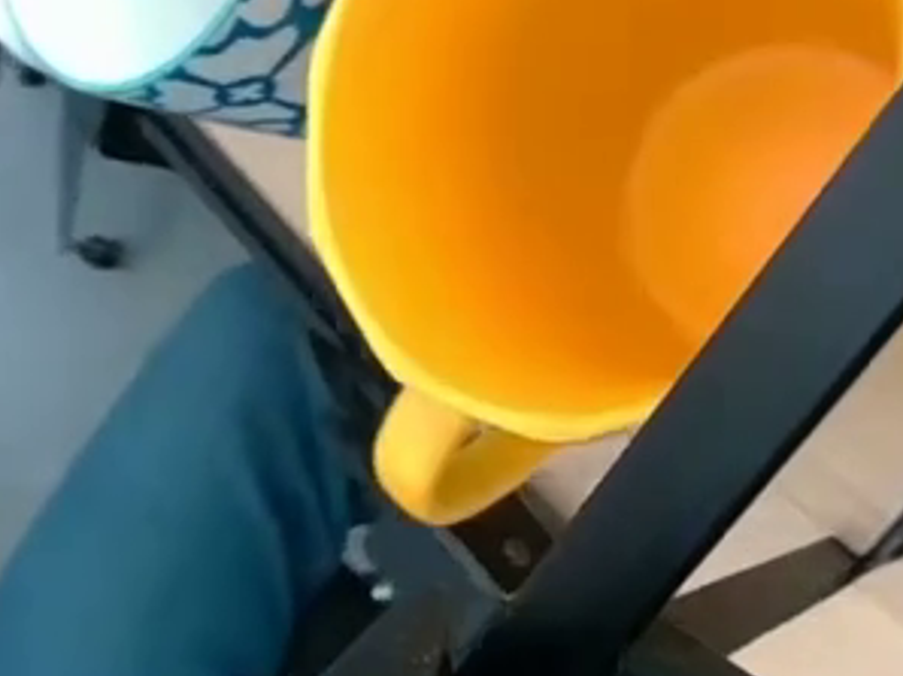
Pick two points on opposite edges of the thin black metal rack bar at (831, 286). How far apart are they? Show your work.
True size ≈ 1.1 cm
Edge pixels: (782, 246), (893, 336)
Size in the image = √((893 − 782)² + (336 − 246)²) = 143 px
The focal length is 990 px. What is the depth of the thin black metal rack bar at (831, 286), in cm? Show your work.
Distance = focal length × true size ÷ size in the image = 990 × 1.1 ÷ 143 = 7.6 cm
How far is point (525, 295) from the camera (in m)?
0.146
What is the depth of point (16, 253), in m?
1.636
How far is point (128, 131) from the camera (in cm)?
39.1
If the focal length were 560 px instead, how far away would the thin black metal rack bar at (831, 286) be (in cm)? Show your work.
Distance = focal length × true size ÷ size in the image = 560 × 1.1 ÷ 143 = 4.3 cm
